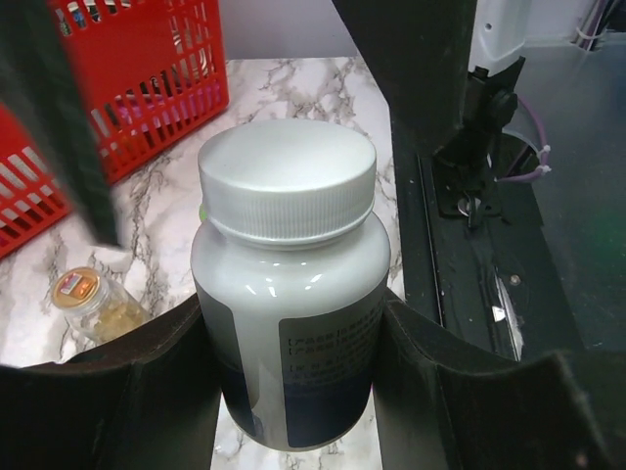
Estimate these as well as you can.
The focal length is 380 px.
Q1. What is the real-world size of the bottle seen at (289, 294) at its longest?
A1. ~92 mm

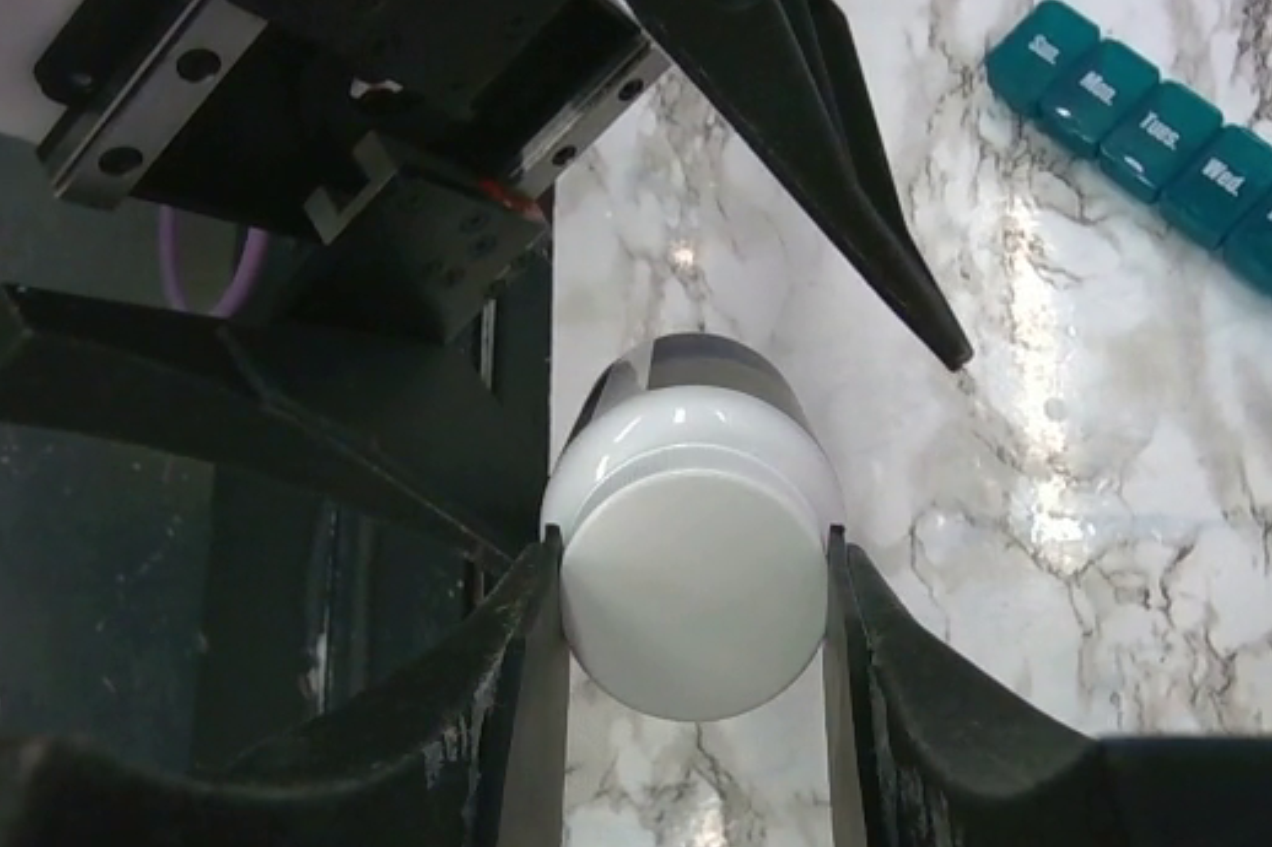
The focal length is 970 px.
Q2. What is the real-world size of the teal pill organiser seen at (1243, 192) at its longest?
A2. ~41 mm

